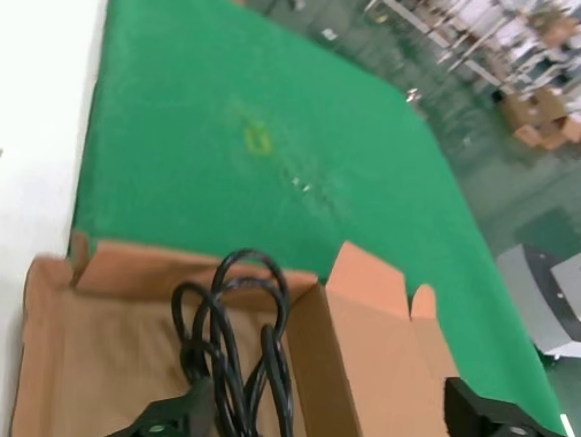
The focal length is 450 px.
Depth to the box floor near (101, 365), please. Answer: The z-distance from the camera to the box floor near (101, 365) is 28.0 cm.
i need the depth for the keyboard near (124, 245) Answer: I can't tell, because I don't see any keyboard.
